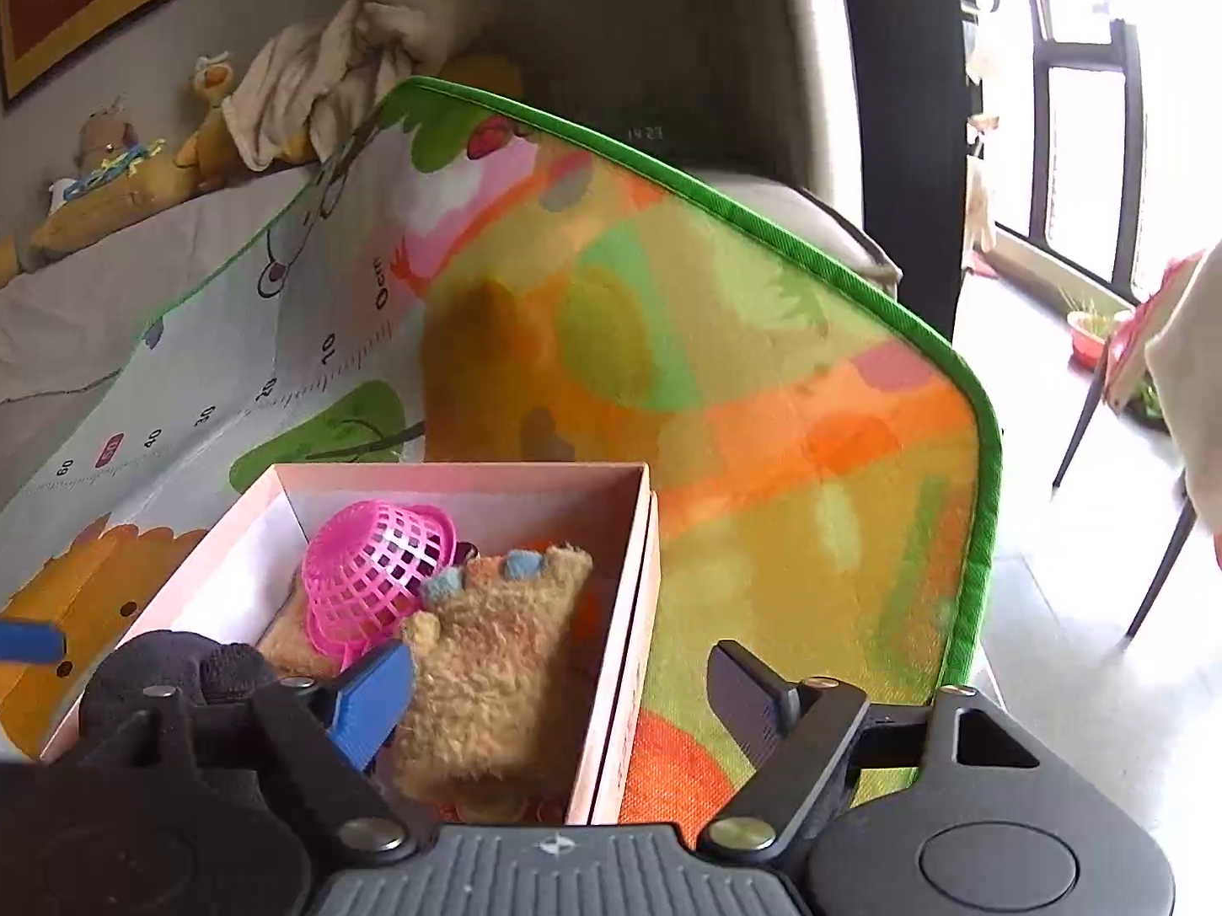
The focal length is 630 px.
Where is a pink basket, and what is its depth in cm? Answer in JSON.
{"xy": [367, 565], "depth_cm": 24.3}
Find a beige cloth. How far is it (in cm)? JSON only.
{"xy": [320, 77], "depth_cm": 74.4}
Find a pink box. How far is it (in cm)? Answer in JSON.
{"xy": [227, 591], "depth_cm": 26.7}
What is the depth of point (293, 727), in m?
0.079
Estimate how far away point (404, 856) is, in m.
0.053
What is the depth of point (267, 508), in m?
0.297
